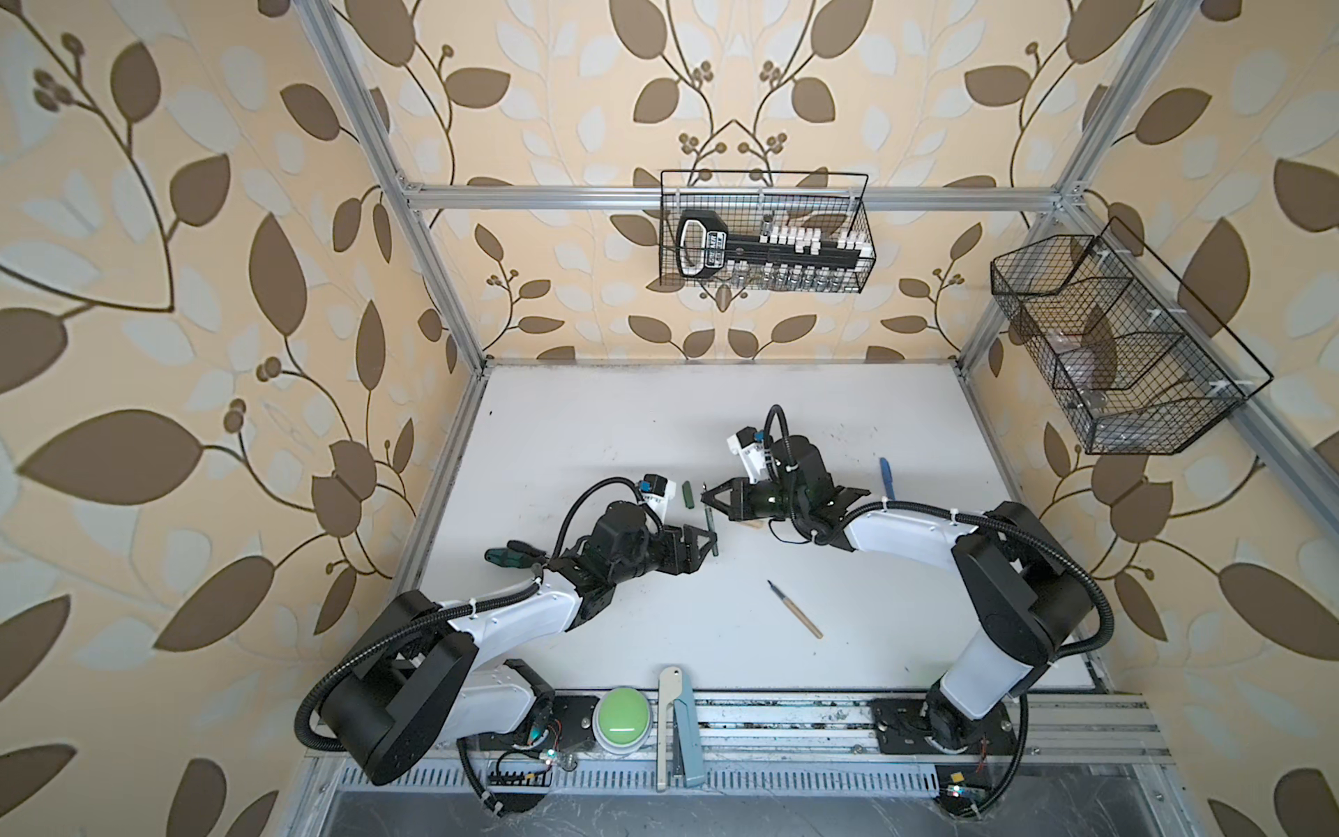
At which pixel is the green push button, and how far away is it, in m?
(623, 715), 0.739 m
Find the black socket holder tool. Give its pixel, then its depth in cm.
(705, 247), 85.2 cm
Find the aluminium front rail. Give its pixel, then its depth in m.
(740, 725), 0.759 m
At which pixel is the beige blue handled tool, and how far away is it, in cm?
(672, 696), 74.6 cm
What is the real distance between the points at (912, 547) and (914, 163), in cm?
68.9
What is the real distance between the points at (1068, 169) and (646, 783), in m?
1.189
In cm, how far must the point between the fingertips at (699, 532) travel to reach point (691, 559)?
9.8
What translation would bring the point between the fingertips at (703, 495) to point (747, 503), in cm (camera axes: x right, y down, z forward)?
6.7, -0.2, -8.4
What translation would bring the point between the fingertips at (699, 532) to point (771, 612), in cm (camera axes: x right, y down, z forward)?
12.1, 13.6, 0.8
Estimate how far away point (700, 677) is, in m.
0.797
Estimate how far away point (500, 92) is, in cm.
82.0
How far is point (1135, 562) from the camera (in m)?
0.797
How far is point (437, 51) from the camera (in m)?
0.779
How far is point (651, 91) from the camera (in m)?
0.813
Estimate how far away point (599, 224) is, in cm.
98.8
